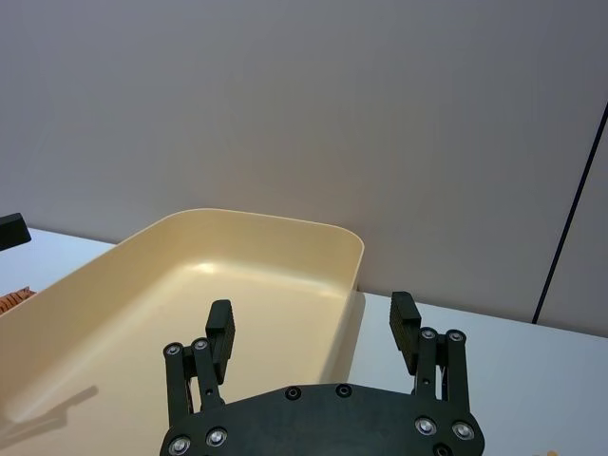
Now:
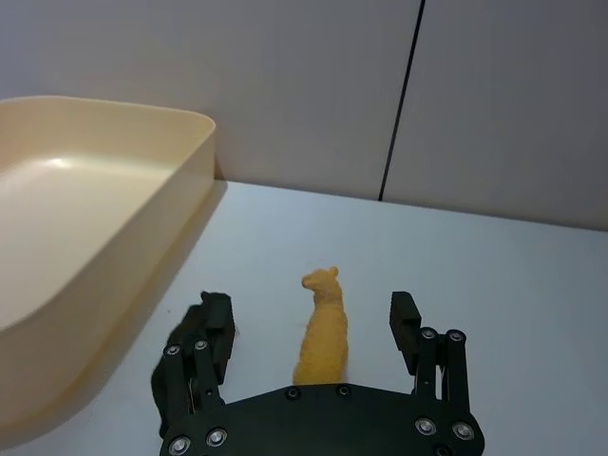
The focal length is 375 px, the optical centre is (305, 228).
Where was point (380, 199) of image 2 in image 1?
[534, 321]
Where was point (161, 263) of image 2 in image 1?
hidden
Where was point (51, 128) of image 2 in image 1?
[203, 235]
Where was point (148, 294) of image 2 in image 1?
hidden
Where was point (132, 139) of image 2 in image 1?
[275, 247]
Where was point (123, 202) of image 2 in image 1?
[267, 315]
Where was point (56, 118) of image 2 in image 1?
[208, 226]
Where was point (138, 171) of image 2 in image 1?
[276, 278]
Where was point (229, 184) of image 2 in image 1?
[366, 296]
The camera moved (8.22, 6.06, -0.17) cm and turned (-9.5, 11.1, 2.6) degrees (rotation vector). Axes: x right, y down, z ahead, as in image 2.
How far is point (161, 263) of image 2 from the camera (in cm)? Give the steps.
Same point in image 1: hidden, so can't triangulate
Depth by eye ≈ 33.5 cm
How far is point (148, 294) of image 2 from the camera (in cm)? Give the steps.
Same point in image 1: hidden, so can't triangulate
Depth by eye ≈ 30.4 cm
